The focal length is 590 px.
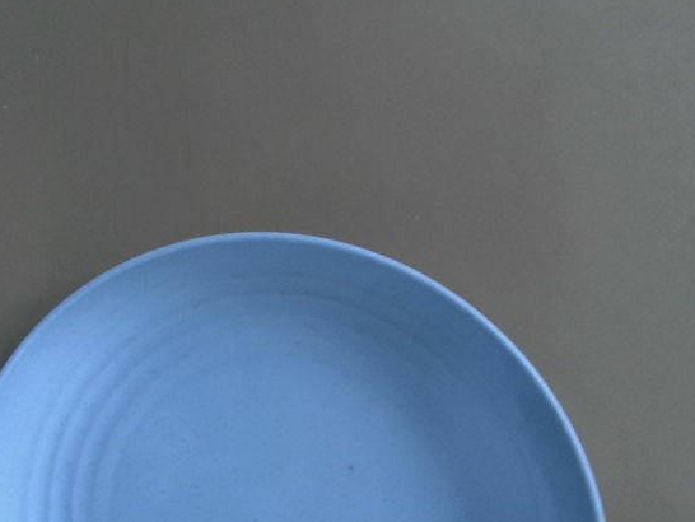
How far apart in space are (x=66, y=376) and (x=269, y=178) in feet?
0.347

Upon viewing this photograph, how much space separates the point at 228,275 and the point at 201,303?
0.017 m

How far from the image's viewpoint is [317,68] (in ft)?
0.742

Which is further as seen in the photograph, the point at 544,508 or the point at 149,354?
the point at 149,354

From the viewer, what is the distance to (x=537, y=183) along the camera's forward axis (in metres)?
0.219

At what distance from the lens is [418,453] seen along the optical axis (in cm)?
21.8

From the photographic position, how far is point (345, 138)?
225 millimetres

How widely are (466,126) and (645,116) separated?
64mm

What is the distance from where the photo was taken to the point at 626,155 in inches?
8.51

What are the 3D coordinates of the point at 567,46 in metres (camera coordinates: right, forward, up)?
(0.080, 0.218, 0.078)

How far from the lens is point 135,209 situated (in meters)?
0.232

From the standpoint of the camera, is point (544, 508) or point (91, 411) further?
point (91, 411)

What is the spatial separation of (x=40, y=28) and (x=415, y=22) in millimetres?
150

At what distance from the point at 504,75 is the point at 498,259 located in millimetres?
68

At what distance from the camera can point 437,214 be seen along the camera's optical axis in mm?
222

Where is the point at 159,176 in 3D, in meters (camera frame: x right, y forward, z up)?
(-0.074, 0.231, 0.033)

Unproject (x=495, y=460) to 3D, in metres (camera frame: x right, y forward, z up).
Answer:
(0.053, 0.210, -0.071)

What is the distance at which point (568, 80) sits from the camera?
21.8 centimetres

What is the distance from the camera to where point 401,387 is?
218mm
